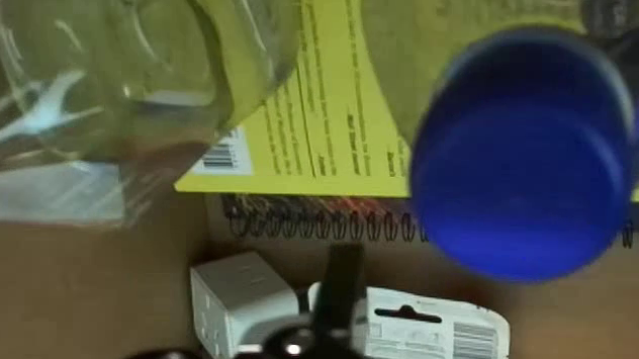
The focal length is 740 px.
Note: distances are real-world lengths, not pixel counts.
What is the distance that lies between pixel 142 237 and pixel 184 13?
165 mm

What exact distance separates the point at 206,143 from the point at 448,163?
0.455 ft

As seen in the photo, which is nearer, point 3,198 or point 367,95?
point 3,198

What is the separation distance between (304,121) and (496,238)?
0.211 meters

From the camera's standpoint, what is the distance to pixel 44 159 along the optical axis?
0.170 metres

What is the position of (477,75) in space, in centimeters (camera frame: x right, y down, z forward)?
(2.1, -1.4, 9.6)

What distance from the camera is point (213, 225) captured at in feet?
1.253

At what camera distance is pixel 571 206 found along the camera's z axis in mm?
90

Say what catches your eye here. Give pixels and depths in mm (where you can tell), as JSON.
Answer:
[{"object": "clear water bottle", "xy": [524, 160]}, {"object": "white package", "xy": [438, 332], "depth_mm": 350}, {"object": "yellow-covered spiral notebook", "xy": [328, 58], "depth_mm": 287}]

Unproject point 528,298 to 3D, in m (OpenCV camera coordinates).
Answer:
(0.102, 0.058, 0.350)

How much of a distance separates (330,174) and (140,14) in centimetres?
13.0

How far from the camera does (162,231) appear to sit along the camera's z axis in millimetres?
368

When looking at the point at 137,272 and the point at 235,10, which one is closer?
the point at 235,10

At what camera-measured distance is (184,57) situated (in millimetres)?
207

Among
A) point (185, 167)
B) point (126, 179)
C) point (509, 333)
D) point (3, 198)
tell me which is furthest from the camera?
point (509, 333)

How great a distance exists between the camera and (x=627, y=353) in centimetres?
34.9

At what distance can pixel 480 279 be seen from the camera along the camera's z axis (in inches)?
13.82

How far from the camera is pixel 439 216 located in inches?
3.78
